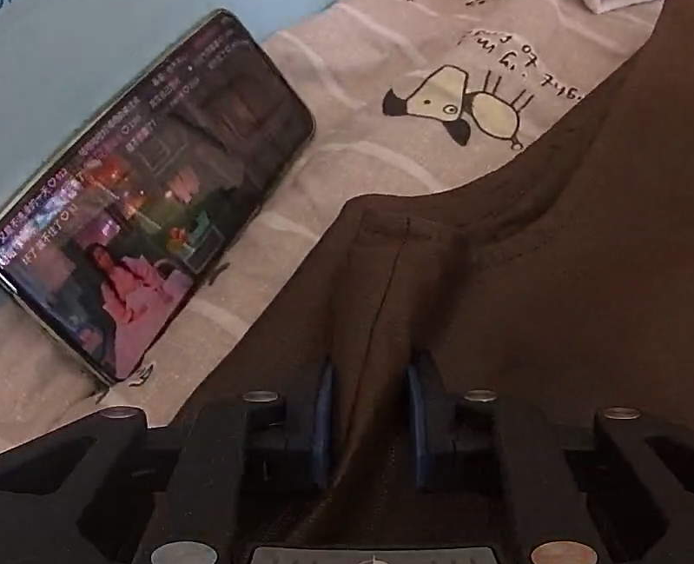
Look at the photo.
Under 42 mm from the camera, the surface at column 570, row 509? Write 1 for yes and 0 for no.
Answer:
0
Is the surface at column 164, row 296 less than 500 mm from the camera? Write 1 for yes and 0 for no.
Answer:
1
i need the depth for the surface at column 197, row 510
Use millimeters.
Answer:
70
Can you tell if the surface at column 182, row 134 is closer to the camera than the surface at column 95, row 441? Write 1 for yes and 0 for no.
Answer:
0
